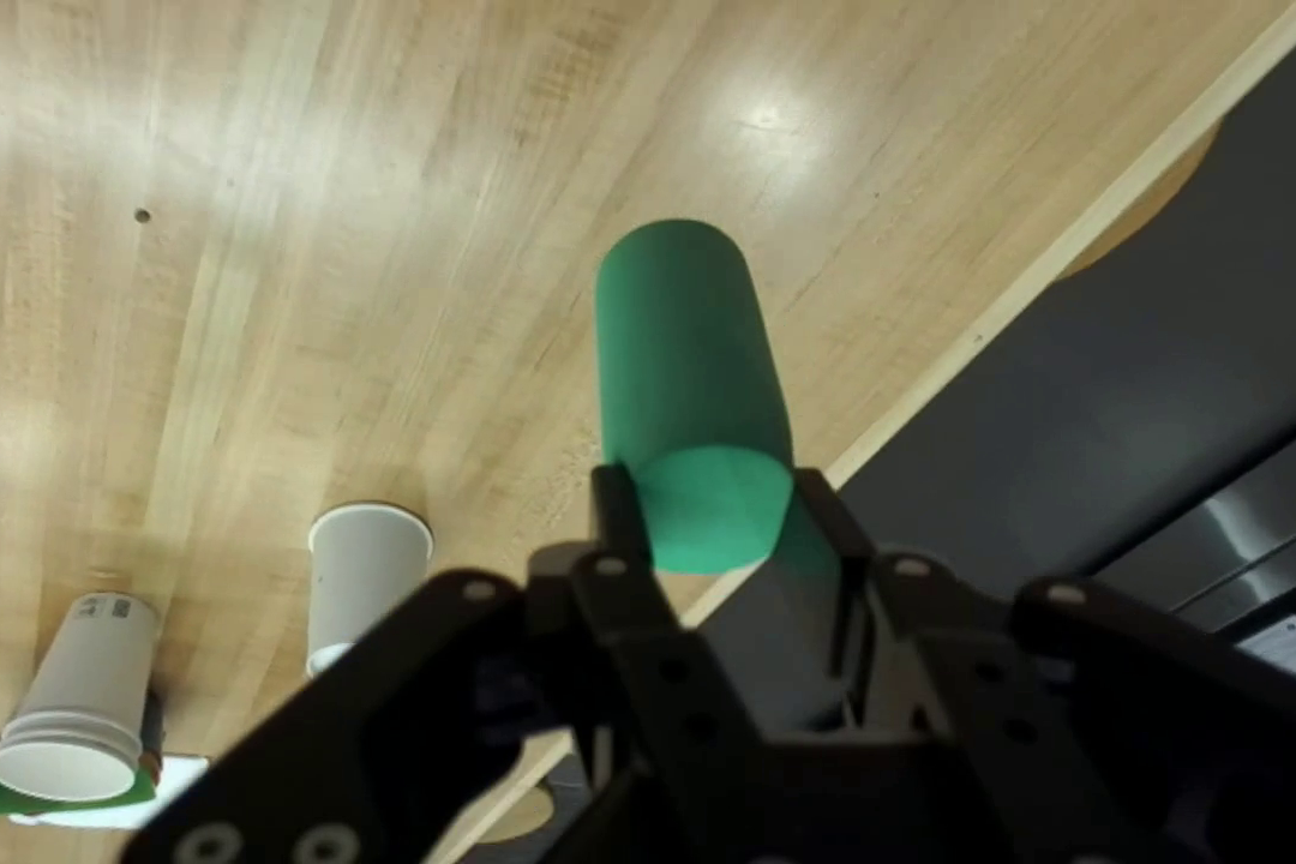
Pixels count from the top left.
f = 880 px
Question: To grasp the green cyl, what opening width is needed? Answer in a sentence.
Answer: My estimate is 0.035 m.

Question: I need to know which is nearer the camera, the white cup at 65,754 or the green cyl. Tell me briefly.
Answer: The green cyl.

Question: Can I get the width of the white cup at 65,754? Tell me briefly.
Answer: About 0.073 m.

